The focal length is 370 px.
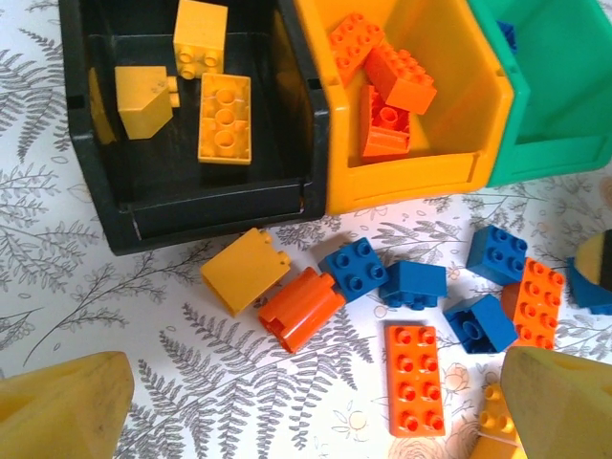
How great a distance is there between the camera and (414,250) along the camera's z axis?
0.27 metres

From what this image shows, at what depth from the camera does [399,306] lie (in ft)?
0.78

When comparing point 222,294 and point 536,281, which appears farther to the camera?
point 536,281

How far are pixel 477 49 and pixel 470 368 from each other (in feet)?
0.68

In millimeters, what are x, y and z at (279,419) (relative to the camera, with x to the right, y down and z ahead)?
(-17, 108, 211)

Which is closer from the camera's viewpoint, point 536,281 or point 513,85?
point 513,85

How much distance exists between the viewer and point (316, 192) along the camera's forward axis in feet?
0.70

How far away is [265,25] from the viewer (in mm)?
243

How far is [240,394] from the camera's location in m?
0.21

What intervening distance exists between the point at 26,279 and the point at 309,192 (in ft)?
0.54

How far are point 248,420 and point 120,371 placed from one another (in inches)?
5.45

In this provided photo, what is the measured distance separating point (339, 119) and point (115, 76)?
0.454 ft

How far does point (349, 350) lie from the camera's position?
0.762 feet

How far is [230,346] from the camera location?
0.714 ft

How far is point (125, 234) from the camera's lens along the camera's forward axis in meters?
0.19

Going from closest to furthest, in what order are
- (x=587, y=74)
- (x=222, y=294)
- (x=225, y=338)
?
(x=222, y=294)
(x=225, y=338)
(x=587, y=74)

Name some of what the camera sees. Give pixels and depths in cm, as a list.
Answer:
- black bin (211, 205): 20.1 cm
- orange-yellow bin (402, 183): 23.5 cm
- long red-orange brick (416, 378): 22.5 cm
- yellow brick (246, 271): 20.2 cm

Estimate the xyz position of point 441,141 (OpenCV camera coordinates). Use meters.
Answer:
(0.100, -0.068, 0.282)
